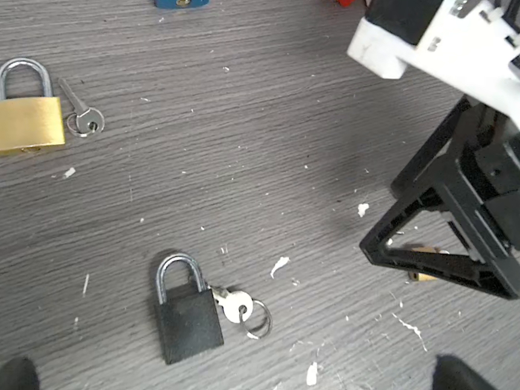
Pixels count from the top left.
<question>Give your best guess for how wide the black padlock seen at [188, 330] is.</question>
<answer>1.2 inches</answer>
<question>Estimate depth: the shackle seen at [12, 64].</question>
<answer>9.0 inches</answer>
